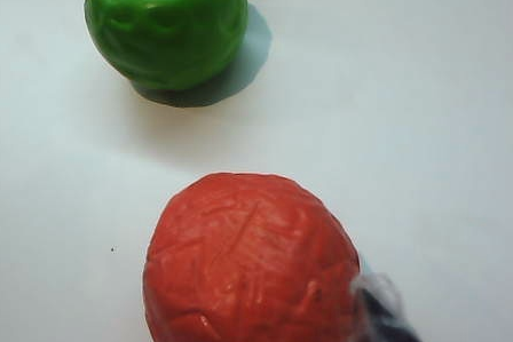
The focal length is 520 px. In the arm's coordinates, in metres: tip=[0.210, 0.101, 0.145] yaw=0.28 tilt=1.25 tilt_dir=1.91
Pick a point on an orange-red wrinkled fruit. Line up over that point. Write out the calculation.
Orange-red wrinkled fruit: at (253, 264)
Where the gripper would land: below the image
Error right in the image ~ 0.014 m
Error up in the image ~ 0.025 m
Image right, in the arm's axes = (cos(yaw), sin(yaw)) = (cos(0.28), sin(0.28)) = (0.961, 0.276)
Image up, in the arm's axes = (-sin(yaw), cos(yaw)) = (-0.276, 0.961)
Move = error right * image right + error up * image up = 0.014 * (0.961, 0.276) + 0.025 * (-0.276, 0.961) = (0.007, 0.028) m
New position = tip + move = (0.210, 0.101) + (0.007, 0.028) = (0.217, 0.129) m
Length of the move = sqrt(0.007**2 + 0.028**2) = 0.029 m
Lined up before the move (within 0.02 m)? 0.029 >= 0.02, so no
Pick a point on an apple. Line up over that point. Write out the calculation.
Apple: at (166, 0)
Where the gripper would land: below the image
Error right in the image ~ -0.017 m
Error up in the image ~ 0.141 m
Image right, in the arm's axes = (cos(yaw), sin(yaw)) = (cos(0.28), sin(0.28)) = (0.961, 0.276)
Image up, in the arm's axes = (-sin(yaw), cos(yaw)) = (-0.276, 0.961)
Move = error right * image right + error up * image up = -0.017 * (0.961, 0.276) + 0.141 * (-0.276, 0.961) = (-0.055, 0.131) m
New position = tip + move = (0.210, 0.101) + (-0.055, 0.131) = (0.155, 0.232) m
Length of the move = sqrt((-0.055)**2 + 0.131**2) = 0.142 m
Lined up before the move (within 0.02 m)? 0.142 >= 0.02, so no
